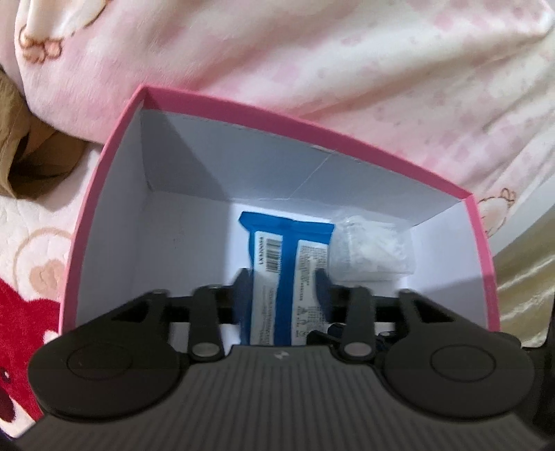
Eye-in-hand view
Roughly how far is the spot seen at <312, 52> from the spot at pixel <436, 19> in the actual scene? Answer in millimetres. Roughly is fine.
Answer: approx 102 millimetres
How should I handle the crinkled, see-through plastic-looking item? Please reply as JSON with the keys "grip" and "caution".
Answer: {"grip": "pinch it lightly from above", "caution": "it looks thin and crinkly, so avoid squeezing it hard"}
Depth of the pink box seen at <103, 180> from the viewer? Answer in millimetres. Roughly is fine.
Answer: Its depth is about 88 millimetres.
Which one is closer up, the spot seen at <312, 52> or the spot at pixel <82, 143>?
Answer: The spot seen at <312, 52> is closer to the camera.
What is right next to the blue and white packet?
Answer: A clear, crinkled plastic-looking item.
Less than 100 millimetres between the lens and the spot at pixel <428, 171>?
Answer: no
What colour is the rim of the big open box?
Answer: The rim of the box is pink.
